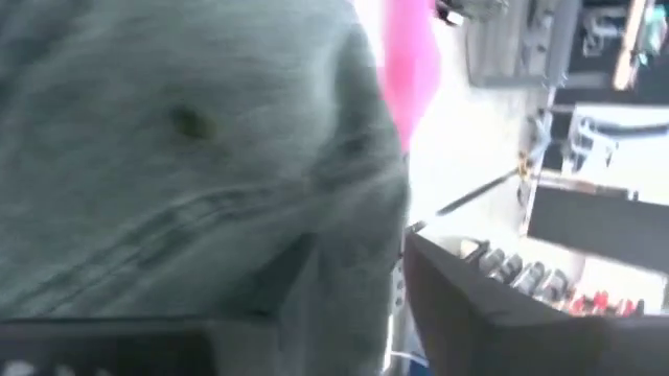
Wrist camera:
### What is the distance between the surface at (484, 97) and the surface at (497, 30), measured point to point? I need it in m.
0.44 m.

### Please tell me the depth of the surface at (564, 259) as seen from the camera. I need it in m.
3.33 m.

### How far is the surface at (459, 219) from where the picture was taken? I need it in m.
2.62 m.

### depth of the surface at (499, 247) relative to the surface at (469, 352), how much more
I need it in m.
3.31 m.

